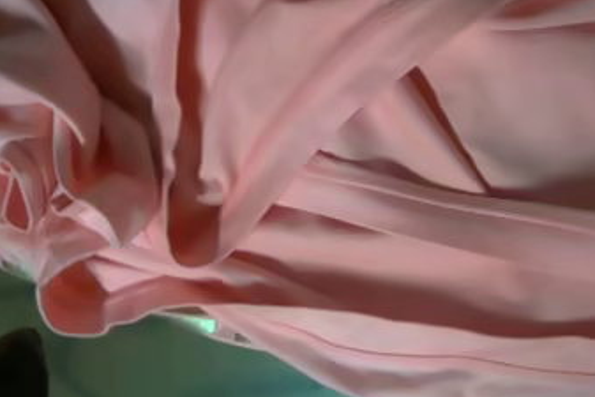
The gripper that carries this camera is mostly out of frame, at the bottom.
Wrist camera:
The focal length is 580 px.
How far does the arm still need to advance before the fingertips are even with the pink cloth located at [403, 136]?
0.117 m.
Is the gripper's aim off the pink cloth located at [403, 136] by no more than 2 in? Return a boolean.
True
